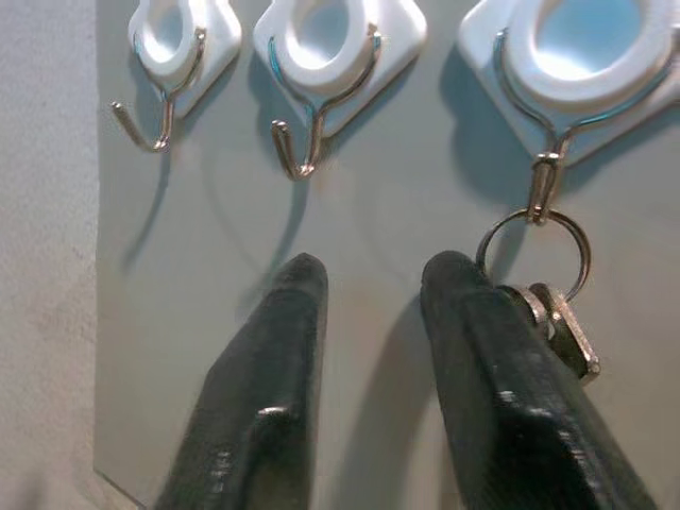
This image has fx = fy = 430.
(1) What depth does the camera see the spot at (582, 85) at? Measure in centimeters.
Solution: The depth is 8.2 cm.
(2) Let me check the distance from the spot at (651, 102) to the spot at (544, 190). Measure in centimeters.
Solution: About 2.3 cm apart.
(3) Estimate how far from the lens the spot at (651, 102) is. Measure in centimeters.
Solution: I'd estimate 7.9 cm.
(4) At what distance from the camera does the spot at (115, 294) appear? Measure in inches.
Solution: 6.9 in or so.
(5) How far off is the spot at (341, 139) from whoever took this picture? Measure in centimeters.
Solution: Its depth is about 11.4 cm.
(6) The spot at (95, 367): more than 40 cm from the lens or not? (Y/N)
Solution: N
